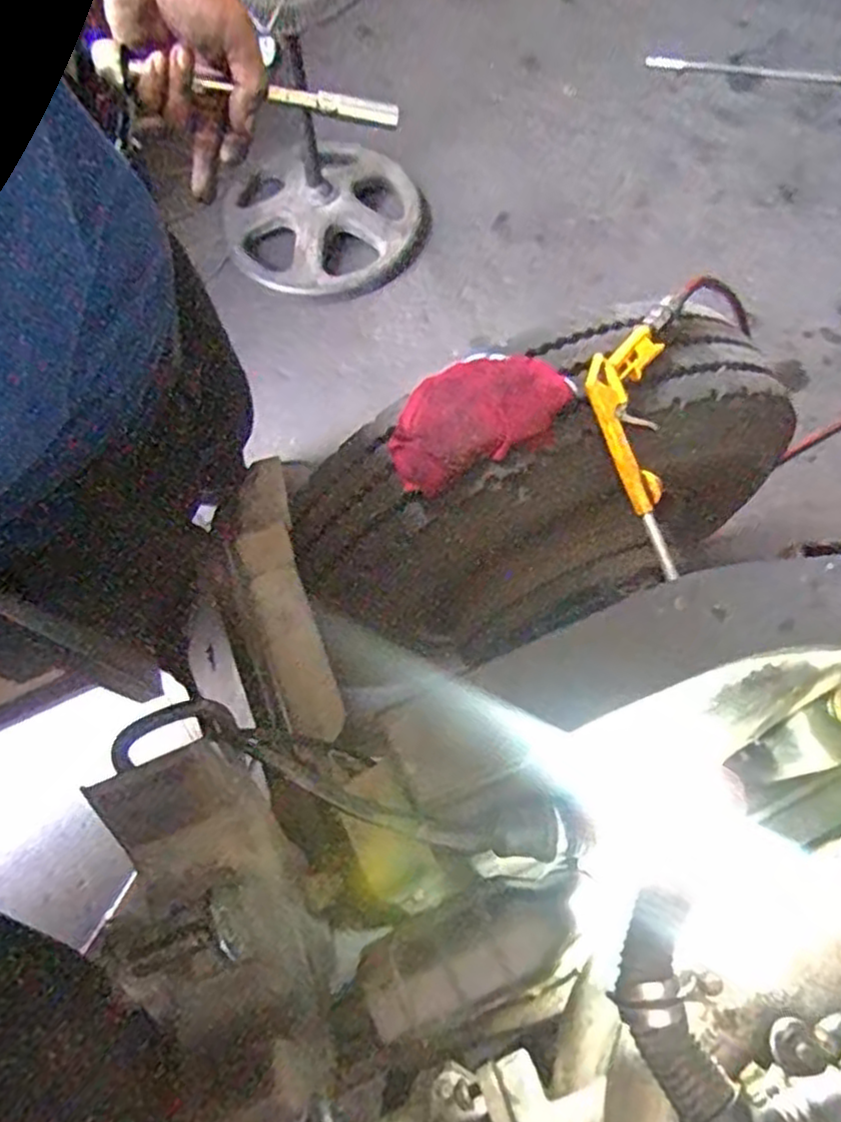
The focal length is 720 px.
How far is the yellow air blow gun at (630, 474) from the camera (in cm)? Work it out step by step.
Edge pixels: (647, 324), (663, 577)
Physical span across the line of sight ~ 24.0 cm
Span in pixels = sqrt((663 - 647)**2 + (577 - 324)**2) = 254 px
Depth = focal length * physical span / span in pixels = 720 * 24.0 / 254 = 68.0 cm
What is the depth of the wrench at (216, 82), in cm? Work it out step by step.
Edge pixels: (90, 54), (397, 127)
Physical span across the line of sight ~ 23.9 cm
Span in pixels = sqrt((397 - 90)**2 + (127 - 54)**2) = 316 px
Depth = focal length * physical span / span in pixels = 720 * 23.9 / 316 = 54.5 cm
